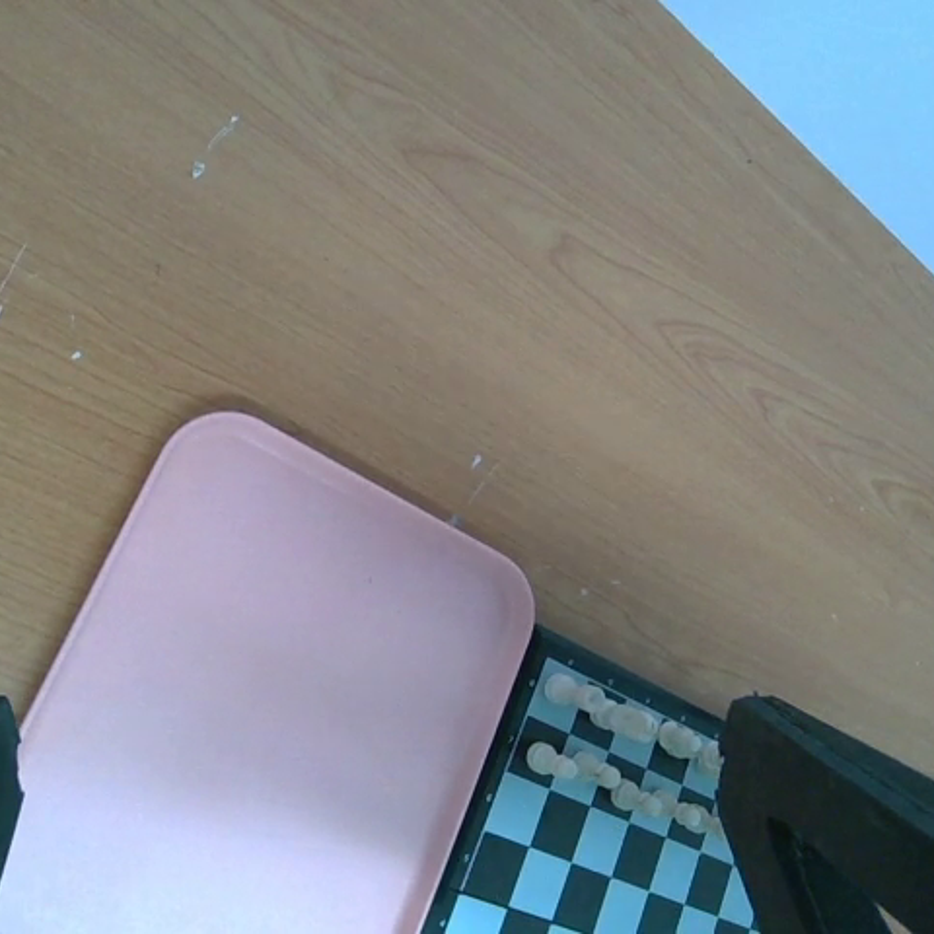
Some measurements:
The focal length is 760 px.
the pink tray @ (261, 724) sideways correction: 5cm left.
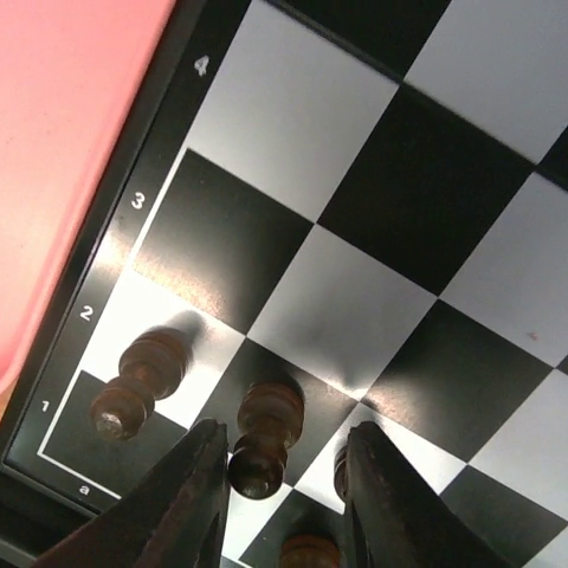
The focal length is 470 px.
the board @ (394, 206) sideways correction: 2cm right.
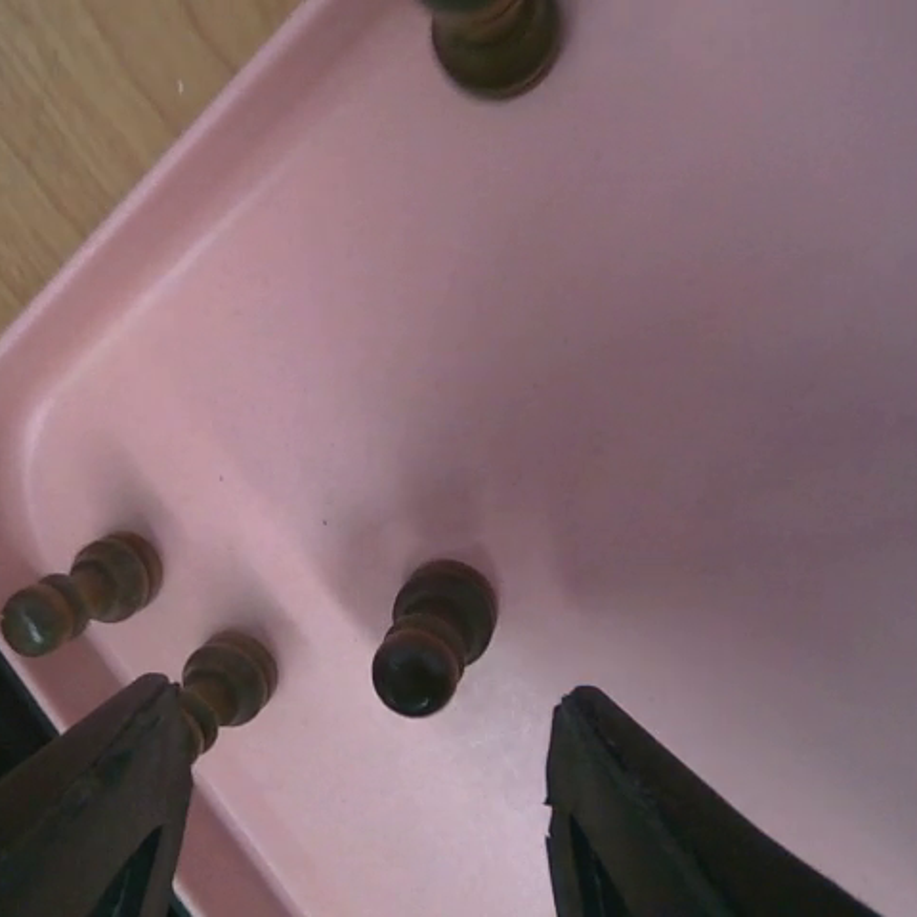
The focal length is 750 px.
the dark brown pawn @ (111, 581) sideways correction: 4cm left.
